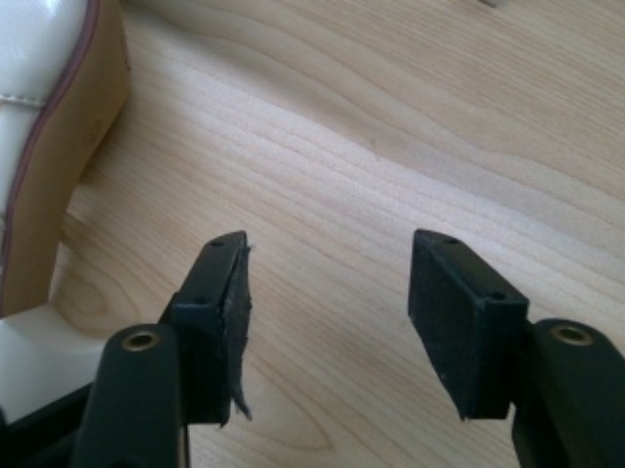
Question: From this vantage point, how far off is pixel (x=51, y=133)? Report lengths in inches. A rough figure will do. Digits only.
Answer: 4

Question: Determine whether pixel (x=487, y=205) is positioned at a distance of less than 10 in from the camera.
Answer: yes

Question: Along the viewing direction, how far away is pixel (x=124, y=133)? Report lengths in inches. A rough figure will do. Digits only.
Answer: 7

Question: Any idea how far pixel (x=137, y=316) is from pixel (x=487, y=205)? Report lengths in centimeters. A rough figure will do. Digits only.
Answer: 13

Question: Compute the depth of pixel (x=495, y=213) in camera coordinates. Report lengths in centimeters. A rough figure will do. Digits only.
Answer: 16

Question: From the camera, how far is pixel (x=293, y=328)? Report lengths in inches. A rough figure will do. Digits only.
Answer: 6

